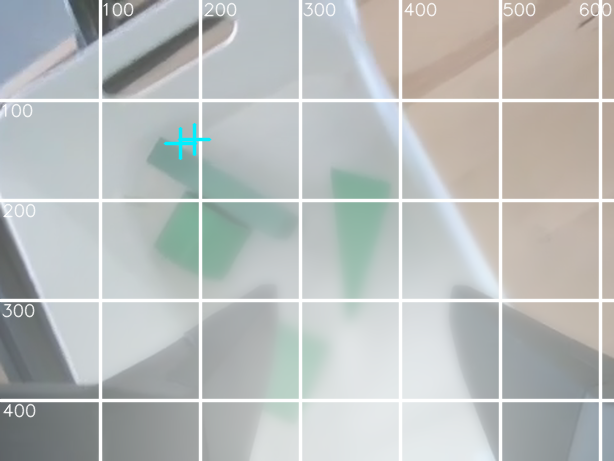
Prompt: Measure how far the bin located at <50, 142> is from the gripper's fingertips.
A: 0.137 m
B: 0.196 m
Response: A

